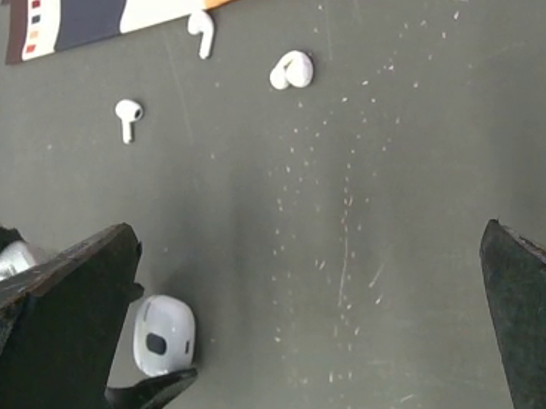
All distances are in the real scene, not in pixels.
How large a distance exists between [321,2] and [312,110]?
6.4 centimetres

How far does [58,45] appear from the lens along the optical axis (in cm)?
50.0

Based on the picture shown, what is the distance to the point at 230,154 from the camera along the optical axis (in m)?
0.38

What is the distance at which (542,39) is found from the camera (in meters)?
0.25

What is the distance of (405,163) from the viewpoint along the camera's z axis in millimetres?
300

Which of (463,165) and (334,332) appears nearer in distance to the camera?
(463,165)

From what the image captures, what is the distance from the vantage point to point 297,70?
330 millimetres

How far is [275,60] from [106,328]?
25.3 centimetres

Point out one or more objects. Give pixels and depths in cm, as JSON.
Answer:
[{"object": "rounded bud", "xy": [291, 70], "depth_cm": 33.2}, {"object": "earbuds", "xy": [202, 33], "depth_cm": 39.4}]

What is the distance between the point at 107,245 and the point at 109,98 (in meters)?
0.35

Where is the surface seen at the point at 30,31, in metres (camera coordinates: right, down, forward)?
(-0.218, -0.156, 0.530)

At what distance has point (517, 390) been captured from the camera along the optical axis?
4.84 inches

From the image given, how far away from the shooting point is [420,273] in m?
0.30

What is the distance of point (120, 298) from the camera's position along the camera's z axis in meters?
0.14

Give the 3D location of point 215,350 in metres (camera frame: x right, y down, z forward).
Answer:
(-0.036, 0.094, 0.391)

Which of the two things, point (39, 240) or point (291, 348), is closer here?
point (291, 348)

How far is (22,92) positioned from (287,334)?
350mm
